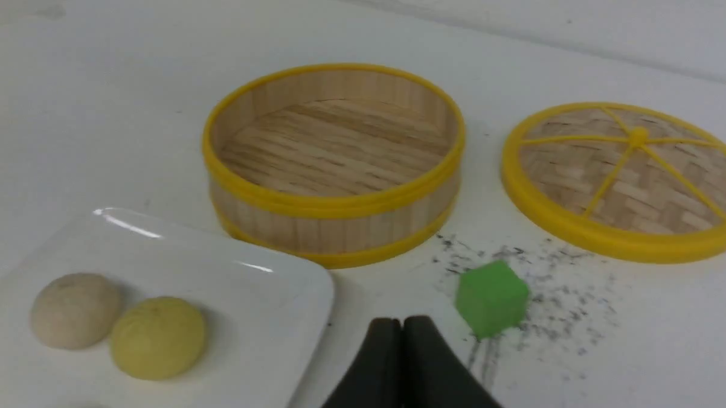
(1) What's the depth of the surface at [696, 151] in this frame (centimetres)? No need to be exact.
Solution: 49 centimetres
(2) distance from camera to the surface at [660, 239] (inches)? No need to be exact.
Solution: 16 inches
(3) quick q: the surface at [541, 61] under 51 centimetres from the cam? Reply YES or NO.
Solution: NO
